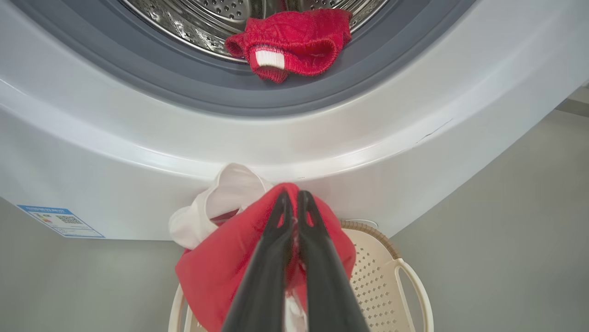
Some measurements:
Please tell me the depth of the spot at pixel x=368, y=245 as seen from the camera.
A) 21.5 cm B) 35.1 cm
B
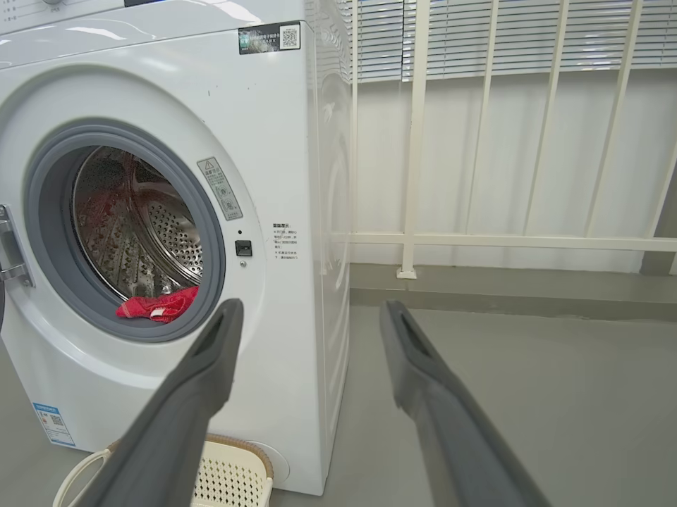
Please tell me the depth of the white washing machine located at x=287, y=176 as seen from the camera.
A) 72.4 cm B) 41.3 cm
B
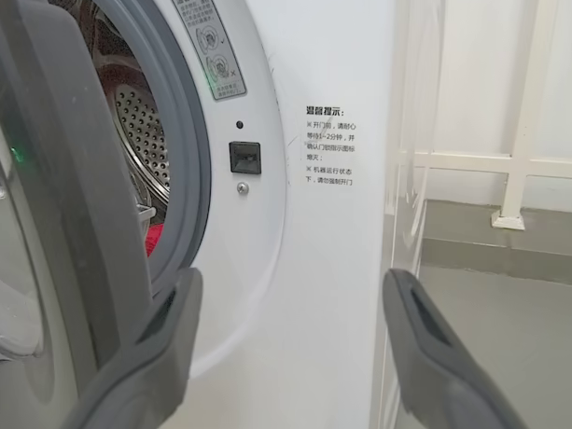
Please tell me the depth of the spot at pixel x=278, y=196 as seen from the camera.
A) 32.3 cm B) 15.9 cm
A
